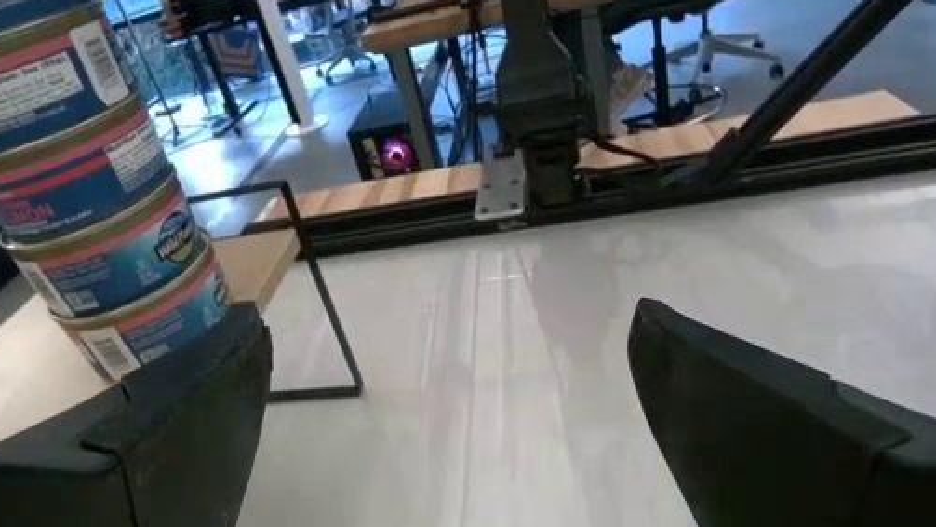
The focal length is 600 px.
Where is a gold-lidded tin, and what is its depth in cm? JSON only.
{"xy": [131, 336], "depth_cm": 28.4}
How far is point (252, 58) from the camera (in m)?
4.288
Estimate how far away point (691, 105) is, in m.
2.484
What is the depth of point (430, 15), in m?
1.799
